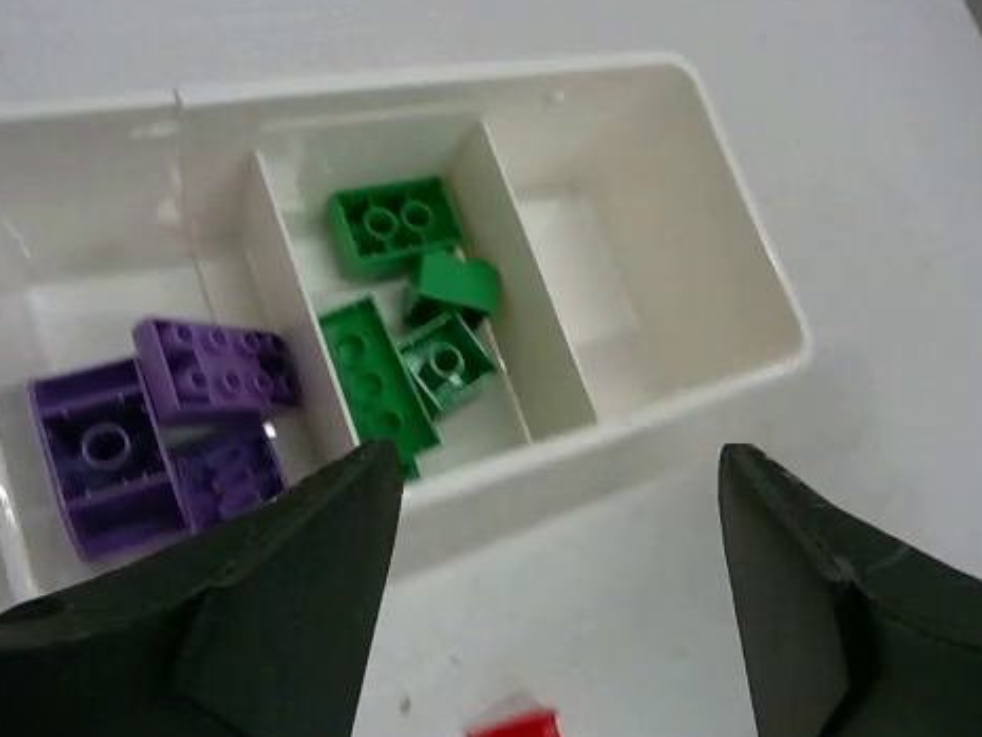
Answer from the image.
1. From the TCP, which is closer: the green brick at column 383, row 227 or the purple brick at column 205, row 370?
The purple brick, it's closer.
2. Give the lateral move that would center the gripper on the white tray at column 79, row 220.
16.9 cm to the left, more or less.
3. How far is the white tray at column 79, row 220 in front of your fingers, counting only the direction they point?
Approximately 13.1 cm.
